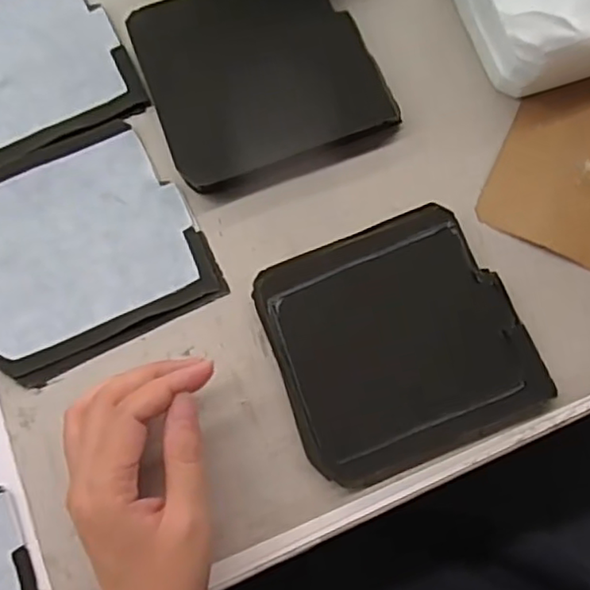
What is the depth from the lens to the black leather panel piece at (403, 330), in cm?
36.4
